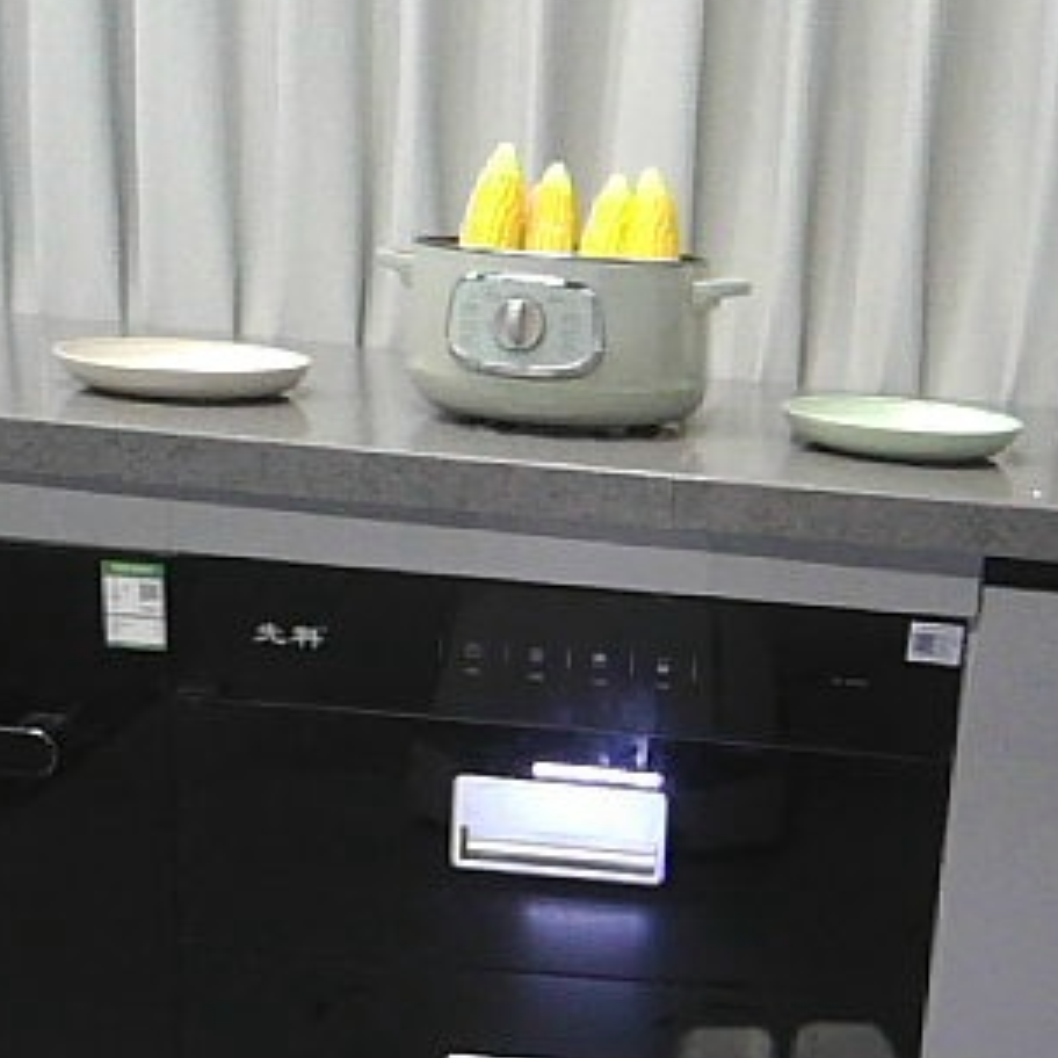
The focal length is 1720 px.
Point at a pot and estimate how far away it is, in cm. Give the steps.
Pixel: (516, 335)
Opposite edges: (406, 324), (704, 349)
Size in the image = √((704 - 406)² + (349 - 324)²) = 299 px
True size ≈ 23.4 cm
Distance from the camera = focal length · true size / size in the image = 1720 · 23.4 / 299 = 134.6 cm
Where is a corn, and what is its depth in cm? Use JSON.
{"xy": [492, 224], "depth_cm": 142.3}
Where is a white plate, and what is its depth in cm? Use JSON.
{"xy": [252, 363], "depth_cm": 143.1}
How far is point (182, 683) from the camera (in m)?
1.292
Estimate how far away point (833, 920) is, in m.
1.338
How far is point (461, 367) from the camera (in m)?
1.320
